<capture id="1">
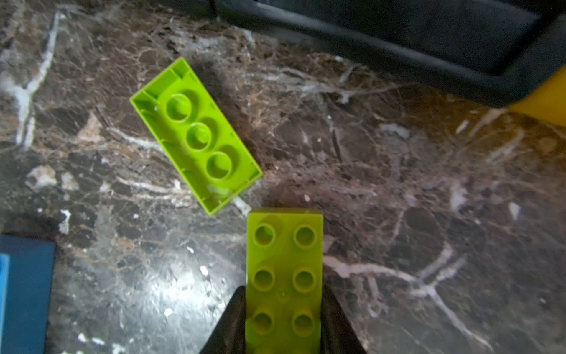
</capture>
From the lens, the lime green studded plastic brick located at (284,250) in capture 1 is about 0.080 m away.
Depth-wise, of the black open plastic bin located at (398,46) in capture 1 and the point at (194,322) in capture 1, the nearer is the black open plastic bin located at (398,46) in capture 1.
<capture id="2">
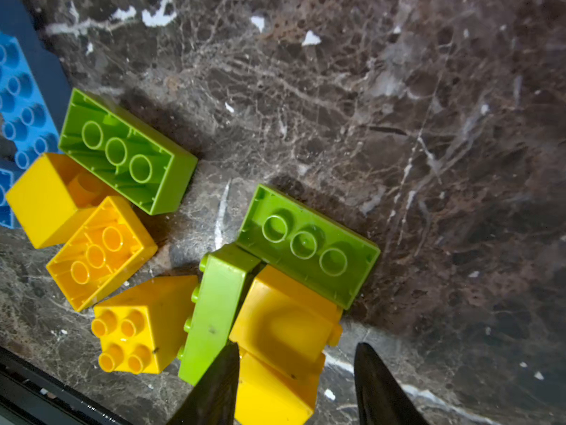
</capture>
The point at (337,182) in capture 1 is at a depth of 0.106 m.
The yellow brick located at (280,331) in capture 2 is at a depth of 0.102 m.
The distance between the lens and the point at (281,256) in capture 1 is 0.080 m.
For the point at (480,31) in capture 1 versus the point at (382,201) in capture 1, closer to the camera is the point at (480,31) in capture 1.
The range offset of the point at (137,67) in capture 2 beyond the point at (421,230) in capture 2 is 0.030 m.
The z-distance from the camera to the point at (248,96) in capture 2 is 0.126 m.
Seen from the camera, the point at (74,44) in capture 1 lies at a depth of 0.107 m.
